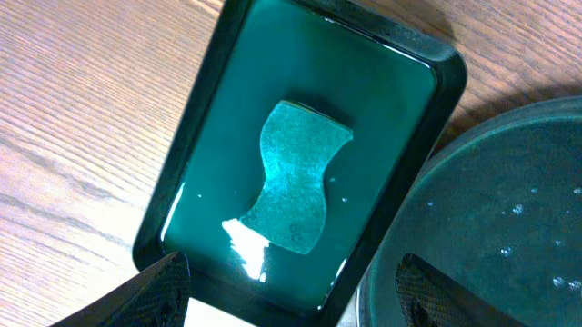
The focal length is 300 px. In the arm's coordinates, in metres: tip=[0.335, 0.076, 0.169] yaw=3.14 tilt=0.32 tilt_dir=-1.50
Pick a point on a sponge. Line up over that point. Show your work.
Sponge: pixel (296, 177)
Spot straight below the gripper: (296, 179)
Offset right in the picture ≈ 0.000 m
Offset up in the picture ≈ 0.002 m
Picture right, in the arm's axes = (cos(yaw), sin(yaw)) = (cos(3.14), sin(3.14)) = (-1.000, 0.002)
Picture up, in the arm's axes = (-sin(yaw), cos(yaw)) = (-0.002, -1.000)
Move = offset right · picture right + offset up · picture up = 0.000 · (-1.000, 0.002) + 0.002 · (-0.002, -1.000) = (0.000, -0.002) m
Target = tip + move = (0.335, 0.076) + (0.000, -0.002) = (0.335, 0.074) m
Distance to move = √(0.000² + (-0.002)²) = 0.002 m
Lined up to begin with (within 0.02 m)? 0.002 < 0.02, so yes
